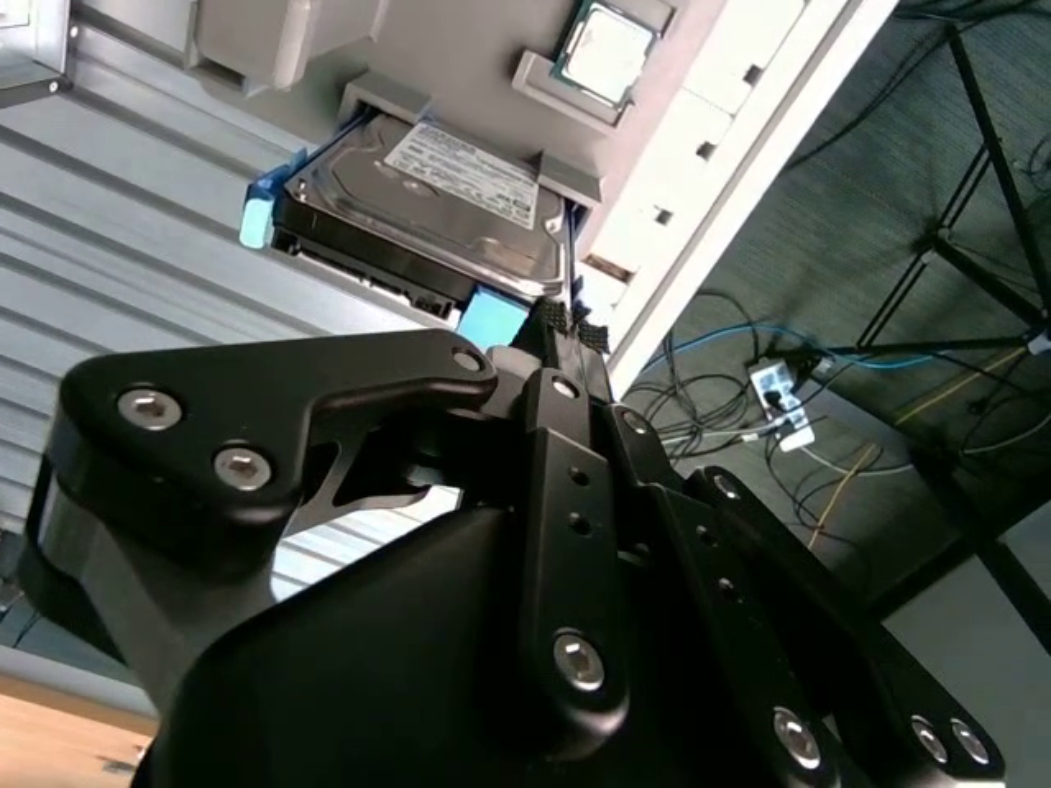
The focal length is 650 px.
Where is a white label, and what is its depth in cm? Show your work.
Pixel: (467, 166)
Endpoints: (401, 140), (536, 204)
Size in the image = √((536 - 401)² + (204 - 140)²) = 149 px
Physical size ≈ 6.1 cm
Distance from the camera = focal length · physical size / size in the image = 650 · 6.1 / 149 = 26.6 cm
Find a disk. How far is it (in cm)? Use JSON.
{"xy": [370, 225], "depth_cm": 20.3}
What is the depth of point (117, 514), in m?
0.07
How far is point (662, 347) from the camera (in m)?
1.34
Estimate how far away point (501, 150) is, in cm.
32.2
